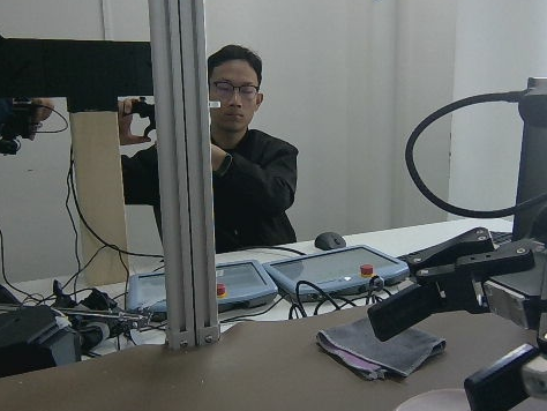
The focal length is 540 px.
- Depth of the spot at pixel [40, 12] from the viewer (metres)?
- around 2.27 meters
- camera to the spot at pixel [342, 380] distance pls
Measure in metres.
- around 0.62 meters
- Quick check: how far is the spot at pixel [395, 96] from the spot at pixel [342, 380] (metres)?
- around 2.17 meters
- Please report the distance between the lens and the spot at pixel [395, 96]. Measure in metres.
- around 2.60 meters
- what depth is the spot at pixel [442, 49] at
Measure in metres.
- around 2.34 meters
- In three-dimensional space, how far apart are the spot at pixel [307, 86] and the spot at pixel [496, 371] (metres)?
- around 2.59 meters
